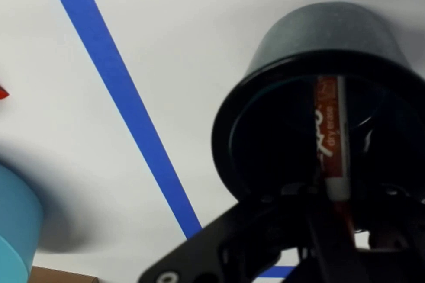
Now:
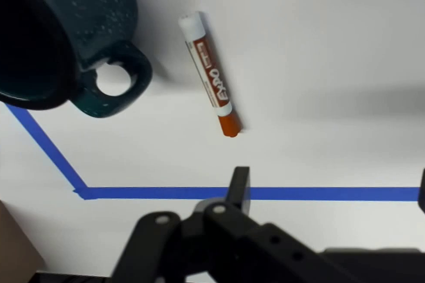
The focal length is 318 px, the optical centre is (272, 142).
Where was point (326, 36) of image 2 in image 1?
out of view
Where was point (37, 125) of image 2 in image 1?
[190, 205]
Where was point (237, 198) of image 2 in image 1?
on the gripper
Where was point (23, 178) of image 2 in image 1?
[142, 257]
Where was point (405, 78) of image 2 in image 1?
out of view
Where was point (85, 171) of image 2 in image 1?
hidden
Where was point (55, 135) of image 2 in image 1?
[208, 215]
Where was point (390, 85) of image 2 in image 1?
out of view
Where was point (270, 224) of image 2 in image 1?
on the gripper
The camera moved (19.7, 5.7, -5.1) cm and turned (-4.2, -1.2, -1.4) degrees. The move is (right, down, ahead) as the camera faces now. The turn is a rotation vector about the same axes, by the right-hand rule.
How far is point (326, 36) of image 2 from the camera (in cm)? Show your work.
Match in image 1: out of view, so can't triangulate
Estimated depth ≈ 24.6 cm
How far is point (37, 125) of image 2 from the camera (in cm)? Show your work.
Match in image 1: (190, 205)
Lens distortion: small
Without the rotation = (190, 205) rotated by (4.2, 1.2, 1.4) degrees = (197, 179)
Parallax in x = 197 − 37 = 160 px
Pixels from centre = 197 − 272 = -75 px
Depth = (focal length × move right − pixels from centre × move ahead) ÷ parallax = (318 × 19.7 − (-75) × (-5.1)) ÷ 160 = (6264.6 − 382.5) ÷ 160 = 5882.1 ÷ 160 = 36.8 cm
